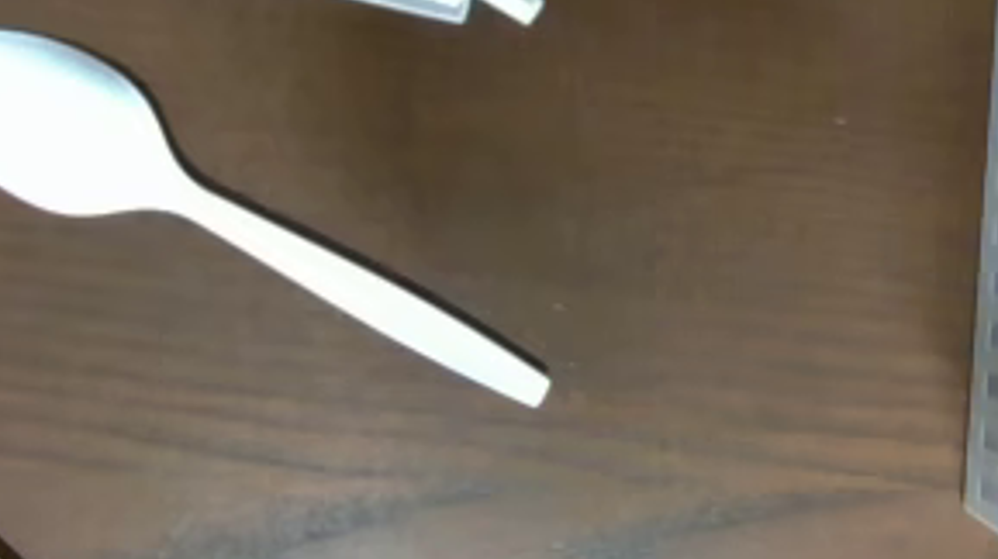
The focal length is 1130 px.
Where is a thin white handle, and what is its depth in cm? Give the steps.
Pixel: (315, 267)
Edges: (188, 198), (543, 392)
Size in pixels = √((543 − 188)² + (392 − 198)²) = 405 px
Physical size ≈ 9.9 cm
Depth = focal length × physical size / size in pixels = 1130 × 9.9 / 405 = 27.6 cm
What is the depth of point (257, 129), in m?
0.276
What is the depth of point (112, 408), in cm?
27.0
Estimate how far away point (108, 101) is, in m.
0.270
